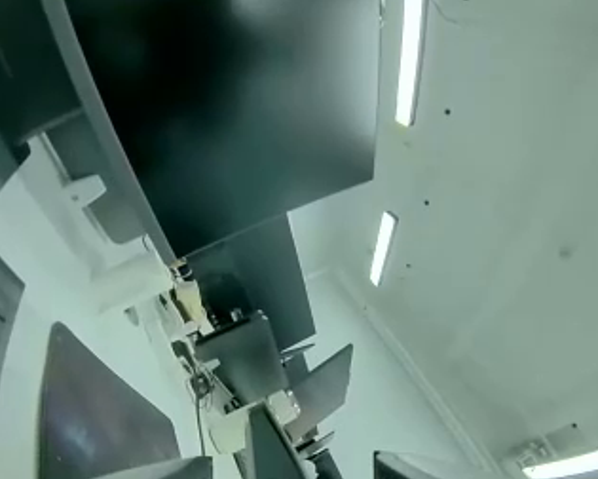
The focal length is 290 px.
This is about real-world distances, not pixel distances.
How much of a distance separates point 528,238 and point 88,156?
3.118 meters

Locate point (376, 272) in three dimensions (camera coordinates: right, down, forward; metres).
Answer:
(1.062, 0.428, 3.842)

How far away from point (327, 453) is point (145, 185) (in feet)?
12.968

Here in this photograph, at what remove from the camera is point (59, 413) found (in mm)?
151

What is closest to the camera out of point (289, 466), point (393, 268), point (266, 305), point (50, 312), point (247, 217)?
point (289, 466)

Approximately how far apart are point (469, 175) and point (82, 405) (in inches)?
129.18

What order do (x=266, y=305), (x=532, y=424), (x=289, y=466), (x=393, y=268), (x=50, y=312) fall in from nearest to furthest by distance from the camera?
1. (x=289, y=466)
2. (x=50, y=312)
3. (x=266, y=305)
4. (x=532, y=424)
5. (x=393, y=268)

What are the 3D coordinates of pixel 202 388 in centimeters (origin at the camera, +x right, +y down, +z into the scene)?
(-23.7, 35.1, 60.2)

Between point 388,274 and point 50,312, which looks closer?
point 50,312

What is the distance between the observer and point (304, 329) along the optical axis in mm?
1192

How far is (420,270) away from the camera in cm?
375.7

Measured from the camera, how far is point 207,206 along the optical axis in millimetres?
319

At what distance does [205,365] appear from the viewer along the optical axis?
2.635 feet

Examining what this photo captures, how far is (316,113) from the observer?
1.089ft

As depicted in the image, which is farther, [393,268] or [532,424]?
[393,268]

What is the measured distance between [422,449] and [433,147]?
12.668 feet

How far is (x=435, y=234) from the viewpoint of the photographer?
11.051 ft

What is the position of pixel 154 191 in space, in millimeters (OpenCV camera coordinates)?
(-144, -54, 278)

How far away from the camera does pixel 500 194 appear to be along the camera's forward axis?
97.97 inches

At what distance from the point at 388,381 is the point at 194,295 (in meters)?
3.967

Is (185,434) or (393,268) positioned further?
(393,268)

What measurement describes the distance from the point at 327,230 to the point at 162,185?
441.4 cm

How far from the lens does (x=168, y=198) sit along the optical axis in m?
0.289
